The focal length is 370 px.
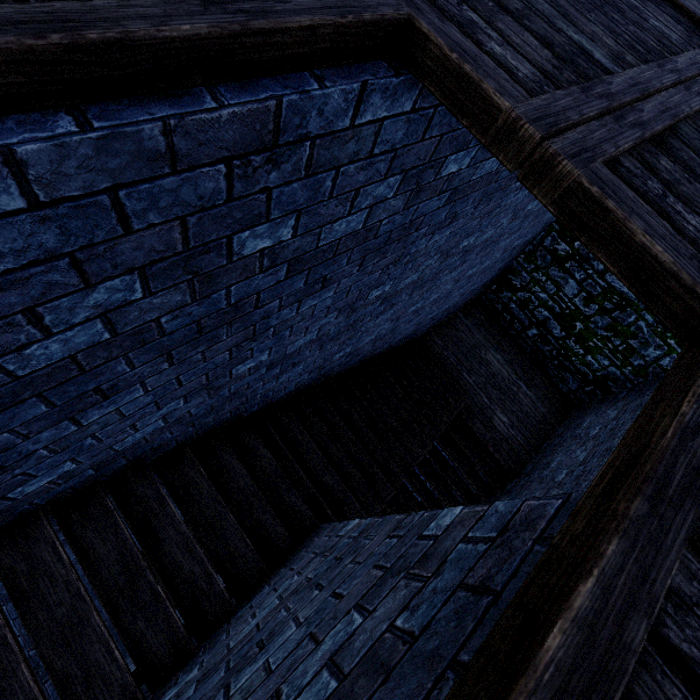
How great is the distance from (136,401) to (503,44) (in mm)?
2623

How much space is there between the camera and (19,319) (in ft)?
4.11

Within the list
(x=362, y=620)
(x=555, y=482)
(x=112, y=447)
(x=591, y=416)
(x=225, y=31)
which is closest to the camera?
(x=225, y=31)

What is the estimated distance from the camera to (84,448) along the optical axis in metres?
2.36

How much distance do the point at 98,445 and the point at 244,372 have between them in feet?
3.67

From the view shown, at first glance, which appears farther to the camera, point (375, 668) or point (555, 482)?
point (555, 482)

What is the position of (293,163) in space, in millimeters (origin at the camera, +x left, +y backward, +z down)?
(225, -1485, -745)

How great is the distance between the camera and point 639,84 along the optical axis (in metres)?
1.72

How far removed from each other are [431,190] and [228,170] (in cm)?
167

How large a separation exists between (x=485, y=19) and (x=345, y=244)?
1.24 meters

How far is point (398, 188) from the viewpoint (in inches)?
88.0

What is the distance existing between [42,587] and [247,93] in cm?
322

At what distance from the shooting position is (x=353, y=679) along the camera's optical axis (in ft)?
3.32

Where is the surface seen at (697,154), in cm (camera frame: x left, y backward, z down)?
(-153, -164, -86)

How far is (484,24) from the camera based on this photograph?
1597 mm

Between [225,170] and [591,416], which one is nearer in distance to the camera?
[225,170]

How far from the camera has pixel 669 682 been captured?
616 mm

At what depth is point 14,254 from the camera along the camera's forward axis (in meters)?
1.06

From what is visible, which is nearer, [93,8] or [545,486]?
[93,8]

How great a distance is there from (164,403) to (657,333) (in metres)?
9.24

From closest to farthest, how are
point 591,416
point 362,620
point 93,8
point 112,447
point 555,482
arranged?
1. point 93,8
2. point 362,620
3. point 112,447
4. point 555,482
5. point 591,416

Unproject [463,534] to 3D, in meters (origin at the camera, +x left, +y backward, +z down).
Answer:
(-0.41, -1.33, 0.67)

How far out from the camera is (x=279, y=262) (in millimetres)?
2043
